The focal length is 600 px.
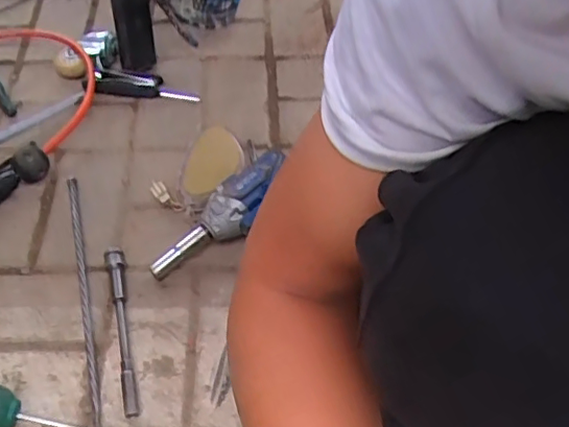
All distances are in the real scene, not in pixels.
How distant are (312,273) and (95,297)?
1.309ft

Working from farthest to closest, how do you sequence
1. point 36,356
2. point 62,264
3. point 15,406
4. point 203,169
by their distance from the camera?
point 203,169 > point 62,264 > point 36,356 > point 15,406

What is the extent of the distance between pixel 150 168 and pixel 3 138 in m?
0.209

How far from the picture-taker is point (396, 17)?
24.2 cm

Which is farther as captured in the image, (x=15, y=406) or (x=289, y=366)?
(x=15, y=406)

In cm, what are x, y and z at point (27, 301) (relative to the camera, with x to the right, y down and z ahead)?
(-28.8, 9.8, 64.5)

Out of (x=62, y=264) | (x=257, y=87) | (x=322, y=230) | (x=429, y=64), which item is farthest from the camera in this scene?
(x=257, y=87)

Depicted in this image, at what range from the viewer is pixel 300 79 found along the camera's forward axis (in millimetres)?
888

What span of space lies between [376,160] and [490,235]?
75mm

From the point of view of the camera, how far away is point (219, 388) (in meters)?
0.599

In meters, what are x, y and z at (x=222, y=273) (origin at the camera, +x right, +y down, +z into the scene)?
(-0.071, 0.068, 0.681)

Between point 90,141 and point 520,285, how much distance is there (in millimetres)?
714

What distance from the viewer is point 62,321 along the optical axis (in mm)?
636

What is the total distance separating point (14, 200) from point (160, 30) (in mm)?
395

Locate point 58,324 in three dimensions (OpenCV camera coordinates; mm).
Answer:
(-248, 122, 634)

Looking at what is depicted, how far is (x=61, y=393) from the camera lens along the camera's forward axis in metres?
0.584

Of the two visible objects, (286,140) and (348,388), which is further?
(286,140)

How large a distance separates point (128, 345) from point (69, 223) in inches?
7.16

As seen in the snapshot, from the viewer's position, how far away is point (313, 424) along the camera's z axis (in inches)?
12.64

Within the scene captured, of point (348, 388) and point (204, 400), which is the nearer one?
point (348, 388)

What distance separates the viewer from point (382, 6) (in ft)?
0.814

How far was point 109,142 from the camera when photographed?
82.3cm

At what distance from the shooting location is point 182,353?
623 mm
